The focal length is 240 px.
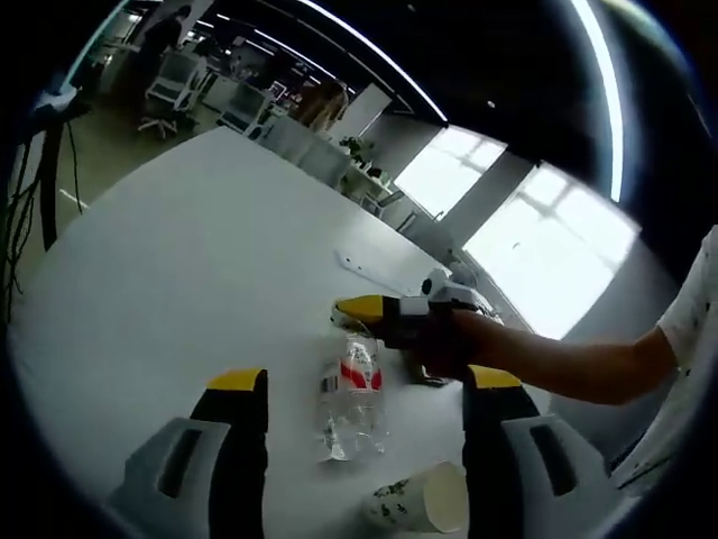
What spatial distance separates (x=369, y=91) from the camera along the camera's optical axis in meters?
4.666

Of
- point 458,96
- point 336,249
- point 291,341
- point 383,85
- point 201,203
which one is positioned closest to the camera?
point 291,341

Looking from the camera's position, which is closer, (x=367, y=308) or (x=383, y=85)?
(x=367, y=308)

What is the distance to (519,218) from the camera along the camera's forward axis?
97.37 inches

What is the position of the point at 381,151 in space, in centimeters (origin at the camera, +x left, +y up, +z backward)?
(-41.3, 288.9, -537.6)

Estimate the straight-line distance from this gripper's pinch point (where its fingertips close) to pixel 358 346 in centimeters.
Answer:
11.7

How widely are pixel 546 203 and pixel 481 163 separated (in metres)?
1.367

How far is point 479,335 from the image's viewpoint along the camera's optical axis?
0.799 ft

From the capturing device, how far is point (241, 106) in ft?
6.253

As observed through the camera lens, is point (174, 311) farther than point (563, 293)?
No

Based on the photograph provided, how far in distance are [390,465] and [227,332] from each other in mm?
226

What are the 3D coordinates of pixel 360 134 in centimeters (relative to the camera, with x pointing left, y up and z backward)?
(12.2, 343.9, -542.9)

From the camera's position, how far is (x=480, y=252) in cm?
276.8

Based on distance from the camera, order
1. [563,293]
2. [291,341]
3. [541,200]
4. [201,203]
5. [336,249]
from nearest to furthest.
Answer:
[291,341] → [201,203] → [336,249] → [563,293] → [541,200]

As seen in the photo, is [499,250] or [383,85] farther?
[383,85]

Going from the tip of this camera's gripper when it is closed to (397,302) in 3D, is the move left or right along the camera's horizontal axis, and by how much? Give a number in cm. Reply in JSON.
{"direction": "right", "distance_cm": 3.7}

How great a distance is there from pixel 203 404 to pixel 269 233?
1.199 ft

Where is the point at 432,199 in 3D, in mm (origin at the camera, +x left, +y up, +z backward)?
(-1118, 1130, -3716)

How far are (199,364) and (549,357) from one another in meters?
0.369

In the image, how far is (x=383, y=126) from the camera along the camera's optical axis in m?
5.666

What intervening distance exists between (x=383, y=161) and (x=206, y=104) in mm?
4290

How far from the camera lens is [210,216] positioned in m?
0.301

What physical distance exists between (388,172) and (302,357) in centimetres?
513.7

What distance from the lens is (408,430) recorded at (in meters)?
0.254

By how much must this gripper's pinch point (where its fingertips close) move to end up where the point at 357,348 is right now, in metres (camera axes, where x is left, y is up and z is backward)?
(0.006, -0.034, -0.109)

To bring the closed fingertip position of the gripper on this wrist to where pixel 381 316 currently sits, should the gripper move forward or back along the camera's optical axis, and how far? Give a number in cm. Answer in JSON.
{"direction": "forward", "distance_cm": 11.3}

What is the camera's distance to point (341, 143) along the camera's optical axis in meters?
3.337
